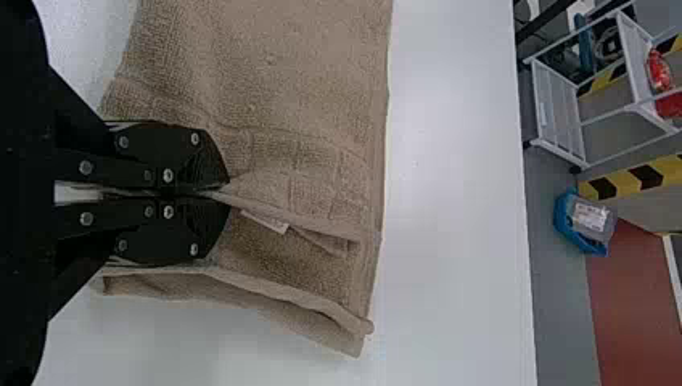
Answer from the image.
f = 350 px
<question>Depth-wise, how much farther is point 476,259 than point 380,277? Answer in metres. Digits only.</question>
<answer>0.047</answer>
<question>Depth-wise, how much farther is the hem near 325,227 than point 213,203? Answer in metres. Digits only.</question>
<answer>0.028</answer>
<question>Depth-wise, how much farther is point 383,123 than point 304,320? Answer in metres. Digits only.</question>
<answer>0.078</answer>
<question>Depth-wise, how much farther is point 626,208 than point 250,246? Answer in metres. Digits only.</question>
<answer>1.671</answer>
